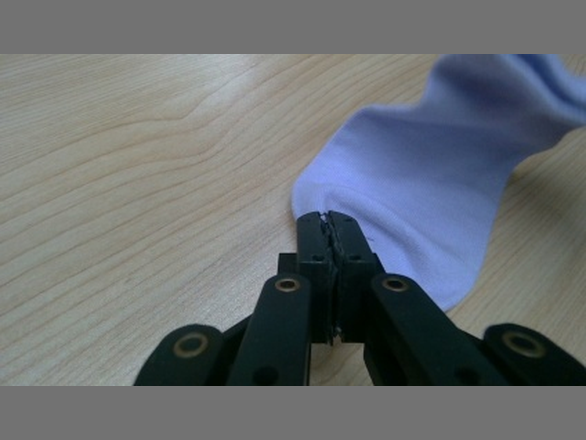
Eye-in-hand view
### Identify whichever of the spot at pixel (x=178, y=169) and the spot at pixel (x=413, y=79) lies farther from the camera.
The spot at pixel (x=413, y=79).

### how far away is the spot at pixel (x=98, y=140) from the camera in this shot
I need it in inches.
5.3 in.

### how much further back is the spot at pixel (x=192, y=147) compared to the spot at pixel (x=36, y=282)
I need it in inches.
1.4 in.

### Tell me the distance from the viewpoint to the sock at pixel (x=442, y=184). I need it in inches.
4.8 in.

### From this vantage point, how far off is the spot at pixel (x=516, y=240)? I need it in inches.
5.1 in.

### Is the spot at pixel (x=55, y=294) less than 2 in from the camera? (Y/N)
N.

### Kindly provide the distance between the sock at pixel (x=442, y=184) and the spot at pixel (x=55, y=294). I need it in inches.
5.9 in.

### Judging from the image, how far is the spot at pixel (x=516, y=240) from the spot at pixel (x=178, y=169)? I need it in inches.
5.9 in.

